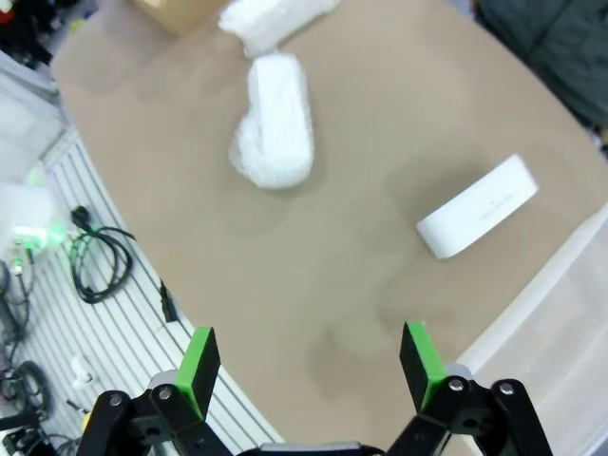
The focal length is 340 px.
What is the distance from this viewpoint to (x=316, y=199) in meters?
0.42

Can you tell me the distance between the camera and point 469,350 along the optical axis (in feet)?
1.18

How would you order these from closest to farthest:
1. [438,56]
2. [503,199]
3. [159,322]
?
1. [503,199]
2. [438,56]
3. [159,322]

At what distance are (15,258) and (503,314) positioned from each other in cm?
88.8

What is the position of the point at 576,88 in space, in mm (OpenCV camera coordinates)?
(504, -271, 458)

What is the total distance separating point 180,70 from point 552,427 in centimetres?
74.8

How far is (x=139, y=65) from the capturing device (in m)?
0.50

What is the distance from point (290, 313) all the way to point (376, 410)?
160 mm

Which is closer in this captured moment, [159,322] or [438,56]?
[438,56]

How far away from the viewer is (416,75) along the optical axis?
1.381 feet

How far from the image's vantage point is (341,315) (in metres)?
0.40

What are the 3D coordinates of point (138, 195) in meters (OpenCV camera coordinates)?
(-0.238, -0.057, 0.459)

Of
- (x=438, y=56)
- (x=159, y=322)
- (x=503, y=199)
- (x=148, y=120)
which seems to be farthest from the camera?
(x=159, y=322)

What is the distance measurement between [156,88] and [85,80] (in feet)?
0.62

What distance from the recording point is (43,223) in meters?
0.61

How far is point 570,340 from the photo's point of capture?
0.34 m

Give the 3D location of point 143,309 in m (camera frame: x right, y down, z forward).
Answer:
(-0.291, 0.135, 0.577)

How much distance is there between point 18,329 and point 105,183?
1.678ft

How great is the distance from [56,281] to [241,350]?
1.669ft

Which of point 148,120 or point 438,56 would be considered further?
point 148,120

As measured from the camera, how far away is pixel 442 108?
1.346ft

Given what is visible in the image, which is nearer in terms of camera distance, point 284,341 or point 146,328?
point 284,341

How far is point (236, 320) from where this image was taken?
0.41 meters
